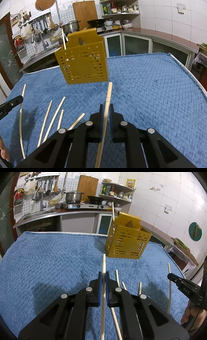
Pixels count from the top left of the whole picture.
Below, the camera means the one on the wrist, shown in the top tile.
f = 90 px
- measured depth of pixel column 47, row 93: 29 cm
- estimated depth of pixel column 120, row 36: 121 cm
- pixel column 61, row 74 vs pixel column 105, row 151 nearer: pixel column 105, row 151
